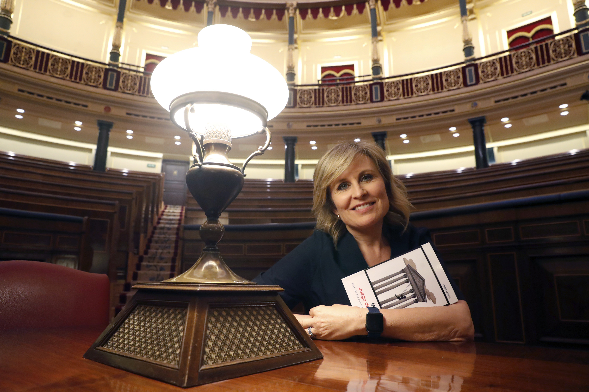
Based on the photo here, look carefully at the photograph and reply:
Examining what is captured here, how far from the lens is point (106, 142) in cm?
795

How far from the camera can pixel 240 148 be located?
10.5 m

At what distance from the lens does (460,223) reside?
6.53 feet

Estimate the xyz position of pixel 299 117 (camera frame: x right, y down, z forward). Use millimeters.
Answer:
(133, -1972, 8680)

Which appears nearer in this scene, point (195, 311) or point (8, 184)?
point (195, 311)

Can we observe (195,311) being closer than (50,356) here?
Yes

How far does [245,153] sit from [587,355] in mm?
10386

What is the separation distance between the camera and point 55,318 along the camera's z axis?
97 cm

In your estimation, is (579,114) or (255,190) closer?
(255,190)

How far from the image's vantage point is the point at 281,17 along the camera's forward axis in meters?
10.2

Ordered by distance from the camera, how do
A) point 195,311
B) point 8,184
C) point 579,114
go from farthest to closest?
point 579,114, point 8,184, point 195,311

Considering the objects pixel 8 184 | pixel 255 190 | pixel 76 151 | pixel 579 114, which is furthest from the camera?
pixel 76 151

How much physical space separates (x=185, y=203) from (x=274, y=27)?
664 centimetres

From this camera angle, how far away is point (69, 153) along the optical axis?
991 cm

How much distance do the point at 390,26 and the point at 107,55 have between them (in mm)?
8136

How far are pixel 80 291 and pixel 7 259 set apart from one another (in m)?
1.84

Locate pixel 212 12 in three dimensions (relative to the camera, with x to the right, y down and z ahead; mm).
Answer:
(-2253, -5054, 9555)

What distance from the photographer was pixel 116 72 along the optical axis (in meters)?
8.16

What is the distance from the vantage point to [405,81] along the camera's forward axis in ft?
27.5

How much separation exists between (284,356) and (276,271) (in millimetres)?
568

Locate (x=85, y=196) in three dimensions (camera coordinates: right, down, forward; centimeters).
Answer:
(-236, 1, 392)

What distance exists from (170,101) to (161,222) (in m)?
5.20

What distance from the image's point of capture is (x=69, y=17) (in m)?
9.29
